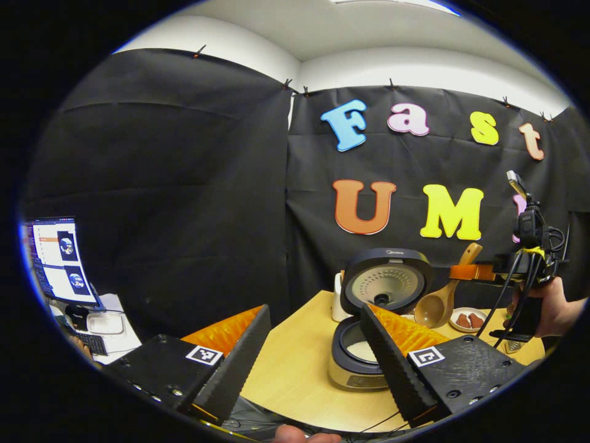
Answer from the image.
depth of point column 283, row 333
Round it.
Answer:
Roughly 0.57 m.
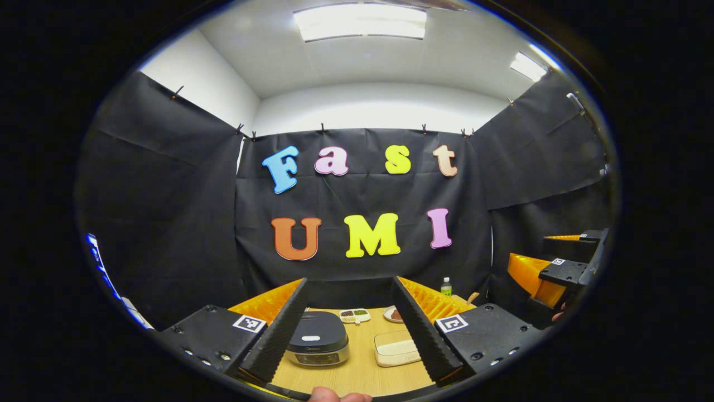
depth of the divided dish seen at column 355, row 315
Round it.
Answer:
Roughly 0.74 m.
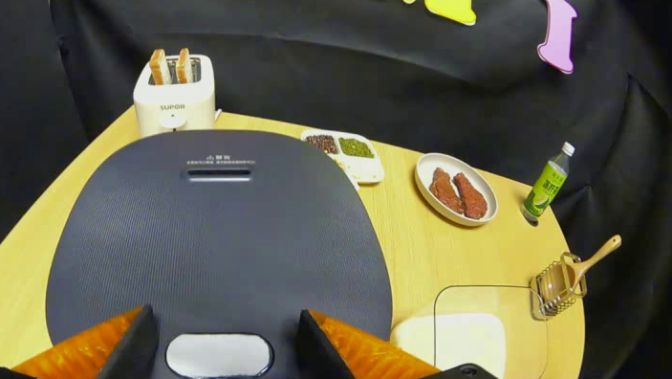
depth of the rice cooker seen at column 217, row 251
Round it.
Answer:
Roughly 0.16 m.
